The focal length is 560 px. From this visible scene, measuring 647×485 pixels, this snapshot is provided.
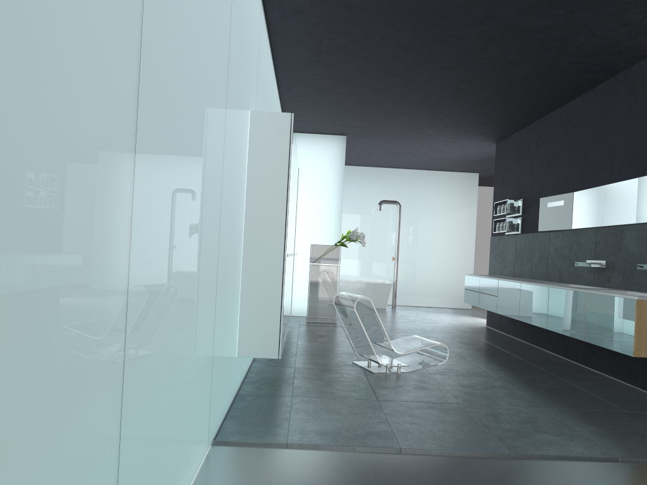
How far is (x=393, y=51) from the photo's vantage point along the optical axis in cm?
670

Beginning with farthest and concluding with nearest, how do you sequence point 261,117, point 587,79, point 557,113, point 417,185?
1. point 417,185
2. point 557,113
3. point 587,79
4. point 261,117

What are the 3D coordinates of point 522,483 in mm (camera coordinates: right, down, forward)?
(1222, 1408, 3446)

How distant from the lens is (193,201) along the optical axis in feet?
9.13

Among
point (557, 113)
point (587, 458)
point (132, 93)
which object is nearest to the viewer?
point (132, 93)

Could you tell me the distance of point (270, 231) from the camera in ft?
16.5

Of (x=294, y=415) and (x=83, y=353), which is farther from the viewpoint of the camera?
(x=294, y=415)

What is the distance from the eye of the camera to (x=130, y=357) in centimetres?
190

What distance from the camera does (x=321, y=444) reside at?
12.8 ft

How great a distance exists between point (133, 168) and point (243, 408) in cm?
325

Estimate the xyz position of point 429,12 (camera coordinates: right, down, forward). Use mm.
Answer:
(1061, -2417, 5583)

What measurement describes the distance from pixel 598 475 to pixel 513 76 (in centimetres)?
535

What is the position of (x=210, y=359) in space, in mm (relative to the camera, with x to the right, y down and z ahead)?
(-723, 673, 3592)

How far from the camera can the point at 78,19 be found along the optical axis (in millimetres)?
1344

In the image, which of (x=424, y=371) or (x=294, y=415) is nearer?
(x=294, y=415)

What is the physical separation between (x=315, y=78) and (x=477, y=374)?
4540 mm

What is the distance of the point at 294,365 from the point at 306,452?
2756 mm

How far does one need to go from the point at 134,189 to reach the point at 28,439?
2.92 ft

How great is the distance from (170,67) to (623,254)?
6.19 metres

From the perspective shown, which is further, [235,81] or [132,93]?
[235,81]

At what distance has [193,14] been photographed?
8.45 feet

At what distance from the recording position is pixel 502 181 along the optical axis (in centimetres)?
1111

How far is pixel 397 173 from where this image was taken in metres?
15.4
